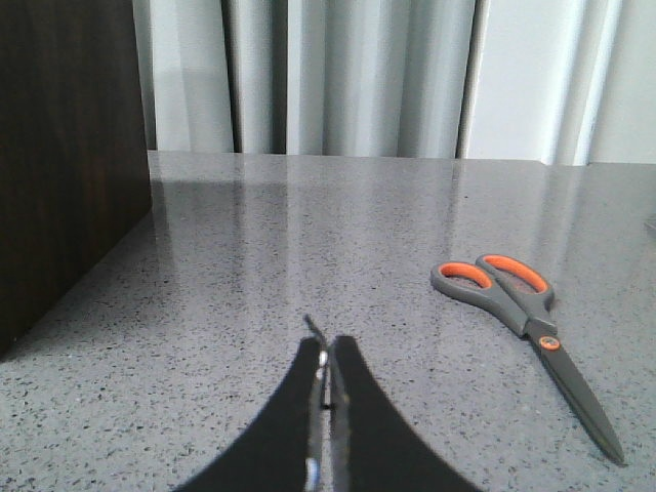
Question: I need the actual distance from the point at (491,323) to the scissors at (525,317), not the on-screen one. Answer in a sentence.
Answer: My estimate is 2.1 centimetres.

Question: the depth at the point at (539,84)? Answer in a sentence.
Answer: The camera is 71.5 centimetres from the point at (539,84).

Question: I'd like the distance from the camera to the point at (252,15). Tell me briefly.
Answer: 66.7 centimetres or so.

